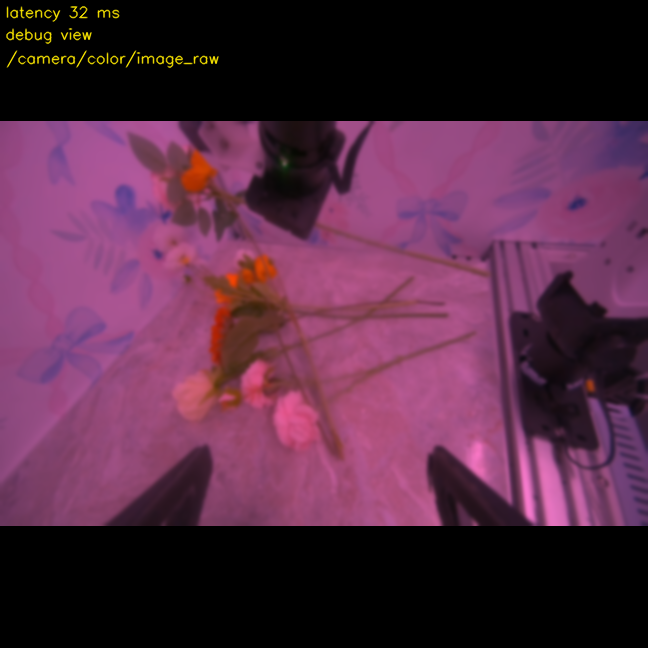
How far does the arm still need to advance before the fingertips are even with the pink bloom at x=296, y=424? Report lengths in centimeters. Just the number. 15.5
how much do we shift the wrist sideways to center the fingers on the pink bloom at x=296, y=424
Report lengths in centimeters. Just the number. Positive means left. +2.7
